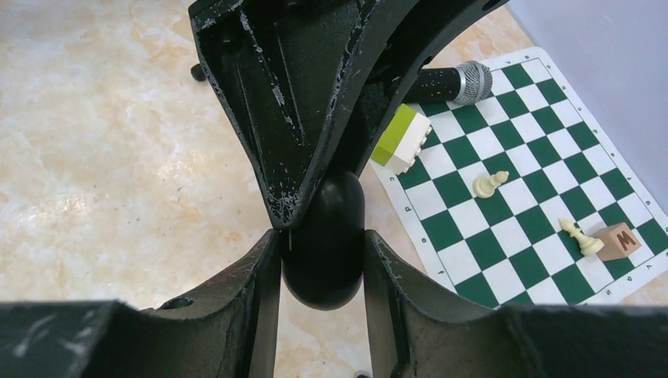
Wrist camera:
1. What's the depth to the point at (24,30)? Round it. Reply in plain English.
Seen from the camera, the point at (24,30) lies at a depth of 36 cm.
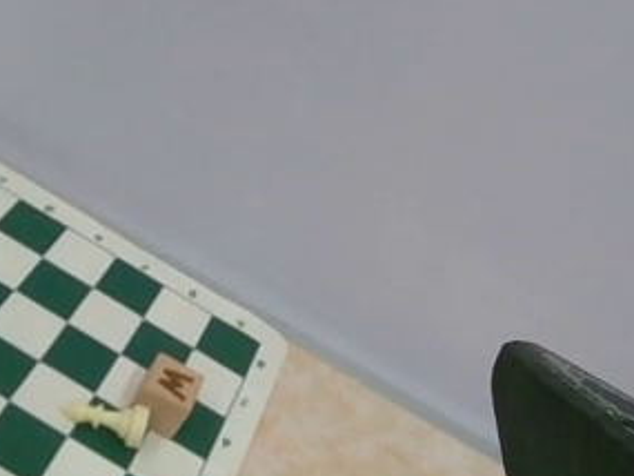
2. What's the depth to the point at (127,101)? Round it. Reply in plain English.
Seen from the camera, the point at (127,101) lies at a depth of 62 cm.
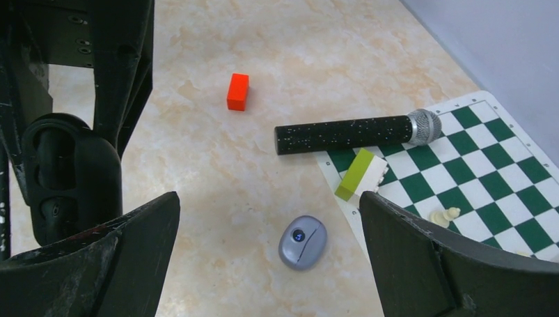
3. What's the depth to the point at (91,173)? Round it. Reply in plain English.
Seen from the camera, the point at (91,173) lies at a depth of 12 cm.
